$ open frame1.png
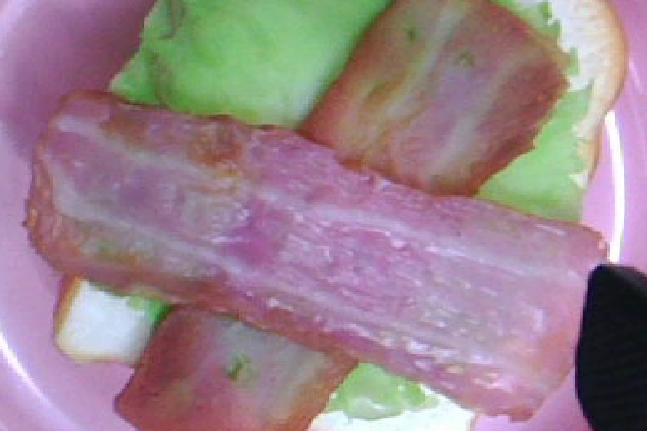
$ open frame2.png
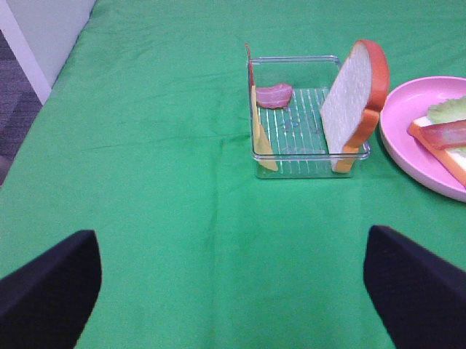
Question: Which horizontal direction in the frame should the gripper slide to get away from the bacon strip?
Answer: left

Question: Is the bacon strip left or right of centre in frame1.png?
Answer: left

